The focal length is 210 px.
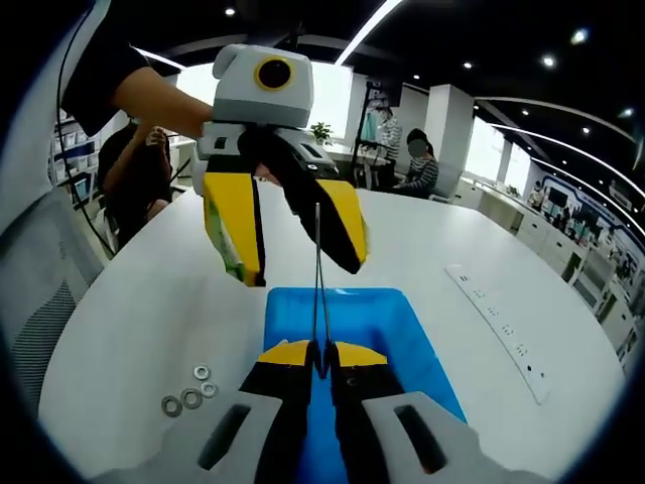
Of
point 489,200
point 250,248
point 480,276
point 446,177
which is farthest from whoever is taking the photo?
point 489,200

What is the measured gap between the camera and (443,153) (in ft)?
10.670

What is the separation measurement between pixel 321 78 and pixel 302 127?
174.51 inches

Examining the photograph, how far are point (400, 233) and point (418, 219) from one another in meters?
0.145

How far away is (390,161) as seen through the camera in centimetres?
223.9

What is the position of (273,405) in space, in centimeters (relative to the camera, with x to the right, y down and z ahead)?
(-1.6, 5.0, 5.2)

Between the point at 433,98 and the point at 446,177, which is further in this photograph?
the point at 433,98

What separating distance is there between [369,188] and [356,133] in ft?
7.702

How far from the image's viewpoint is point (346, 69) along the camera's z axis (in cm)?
317.2

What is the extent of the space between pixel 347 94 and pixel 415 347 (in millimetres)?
4564

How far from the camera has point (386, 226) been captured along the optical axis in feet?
1.507

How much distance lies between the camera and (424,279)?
29.8cm

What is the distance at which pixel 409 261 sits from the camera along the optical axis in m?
0.340

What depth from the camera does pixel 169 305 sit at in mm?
188

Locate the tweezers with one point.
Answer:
[317,291]

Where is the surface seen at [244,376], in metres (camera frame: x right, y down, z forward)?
(-0.066, 0.109, 0.144)

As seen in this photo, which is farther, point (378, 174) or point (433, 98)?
point (433, 98)

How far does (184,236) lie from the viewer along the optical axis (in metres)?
0.313
